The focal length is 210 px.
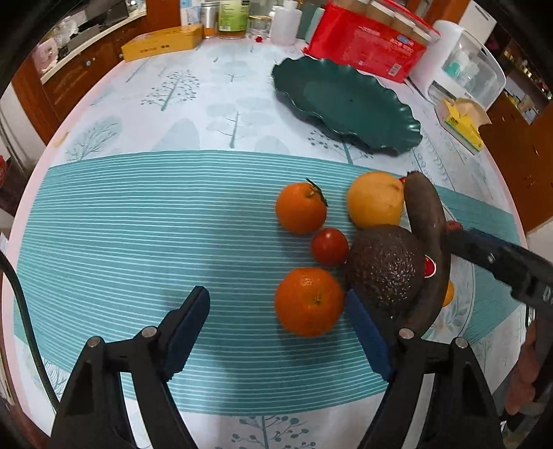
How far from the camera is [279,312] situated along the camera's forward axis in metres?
0.13

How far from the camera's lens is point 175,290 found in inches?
5.56

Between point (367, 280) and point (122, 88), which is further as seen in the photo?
point (122, 88)

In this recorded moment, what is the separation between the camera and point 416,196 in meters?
0.13

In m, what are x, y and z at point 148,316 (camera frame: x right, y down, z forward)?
(-0.095, 0.062, 0.130)

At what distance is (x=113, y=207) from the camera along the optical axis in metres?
0.15

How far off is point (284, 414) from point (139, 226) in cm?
19.1

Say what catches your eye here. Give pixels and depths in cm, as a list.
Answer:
- yellow citrus [375,199]: 14.7 cm
- dark avocado [386,269]: 11.8 cm
- brown overripe banana [429,249]: 12.9 cm
- teal striped mat [138,242]: 14.9 cm
- small tomato [329,246]: 14.9 cm

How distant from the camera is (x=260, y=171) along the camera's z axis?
191 mm

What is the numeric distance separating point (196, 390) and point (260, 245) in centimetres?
12.5

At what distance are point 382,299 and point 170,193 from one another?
185mm

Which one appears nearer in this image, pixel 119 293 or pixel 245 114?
pixel 119 293

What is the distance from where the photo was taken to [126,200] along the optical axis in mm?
160

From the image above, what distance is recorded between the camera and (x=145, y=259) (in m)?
0.14

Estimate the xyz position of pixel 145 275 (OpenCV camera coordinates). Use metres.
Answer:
(-0.101, 0.032, 0.140)

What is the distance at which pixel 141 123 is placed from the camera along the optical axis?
0.20m

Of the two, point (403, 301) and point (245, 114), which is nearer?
point (403, 301)

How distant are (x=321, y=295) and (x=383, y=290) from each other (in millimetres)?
40
